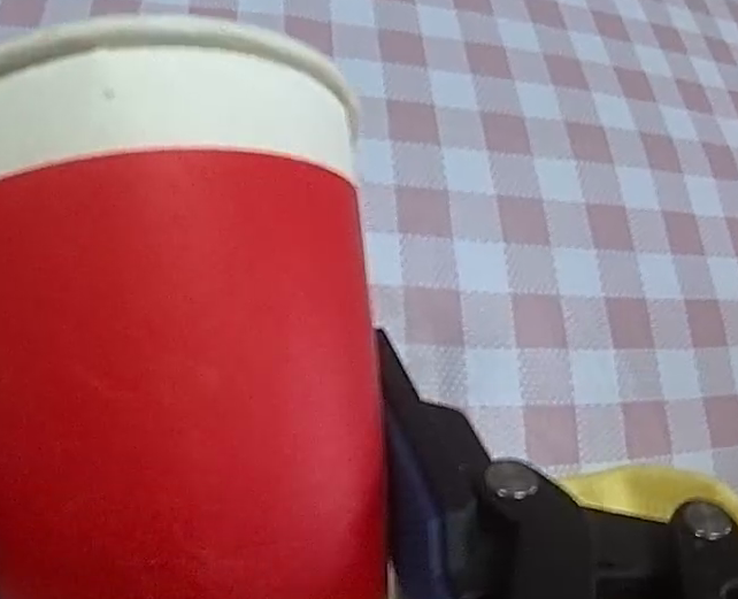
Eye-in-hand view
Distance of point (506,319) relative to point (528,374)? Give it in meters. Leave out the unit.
0.015

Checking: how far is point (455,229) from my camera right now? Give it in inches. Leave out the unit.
7.0

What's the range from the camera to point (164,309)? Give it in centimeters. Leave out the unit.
7.1

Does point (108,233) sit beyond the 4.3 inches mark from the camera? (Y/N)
N

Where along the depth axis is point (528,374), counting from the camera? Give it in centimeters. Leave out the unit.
16.6

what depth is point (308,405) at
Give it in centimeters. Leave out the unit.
7.9

